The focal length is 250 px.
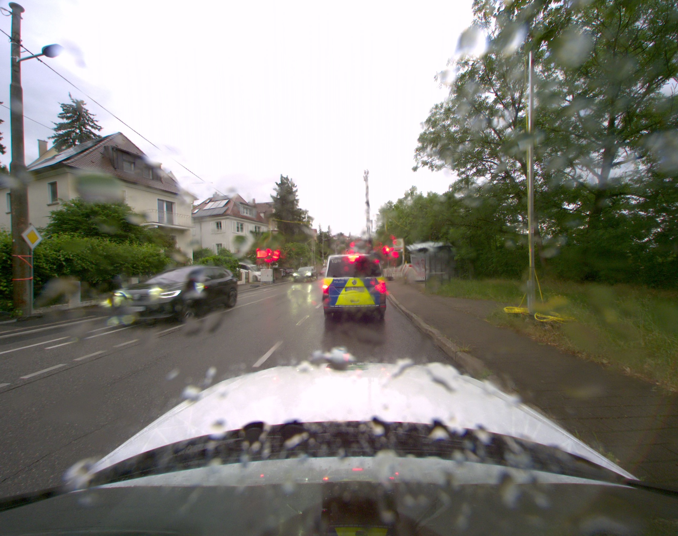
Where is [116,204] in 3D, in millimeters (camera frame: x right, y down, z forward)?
(-13651, -3645, 15214)

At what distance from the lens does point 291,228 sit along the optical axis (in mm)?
49091

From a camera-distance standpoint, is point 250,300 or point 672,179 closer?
point 672,179

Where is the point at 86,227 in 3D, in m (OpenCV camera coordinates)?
(-13.38, -1.99, 13.22)

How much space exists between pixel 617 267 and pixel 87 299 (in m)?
22.1

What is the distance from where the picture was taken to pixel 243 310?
949cm

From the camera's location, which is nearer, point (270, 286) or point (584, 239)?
point (584, 239)

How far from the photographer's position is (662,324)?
450cm

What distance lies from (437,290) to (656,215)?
8.36m

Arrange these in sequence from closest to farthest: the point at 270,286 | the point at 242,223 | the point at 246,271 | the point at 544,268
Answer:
the point at 544,268
the point at 270,286
the point at 246,271
the point at 242,223

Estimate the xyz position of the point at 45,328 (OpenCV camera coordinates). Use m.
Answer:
(-7.61, 1.57, 6.47)

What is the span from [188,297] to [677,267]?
55.5 ft

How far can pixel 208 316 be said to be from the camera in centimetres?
807

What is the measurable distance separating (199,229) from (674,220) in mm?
41848

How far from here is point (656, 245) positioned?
8.84 meters

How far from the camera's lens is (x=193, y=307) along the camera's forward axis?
7541mm

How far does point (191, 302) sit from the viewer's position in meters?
7.50

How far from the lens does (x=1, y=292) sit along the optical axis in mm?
7751

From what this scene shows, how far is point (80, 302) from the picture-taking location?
955 cm

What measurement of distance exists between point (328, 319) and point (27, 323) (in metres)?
8.30

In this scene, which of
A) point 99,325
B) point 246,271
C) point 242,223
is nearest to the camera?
point 99,325

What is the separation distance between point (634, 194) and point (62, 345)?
20.8 m

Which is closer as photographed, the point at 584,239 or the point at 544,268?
the point at 584,239
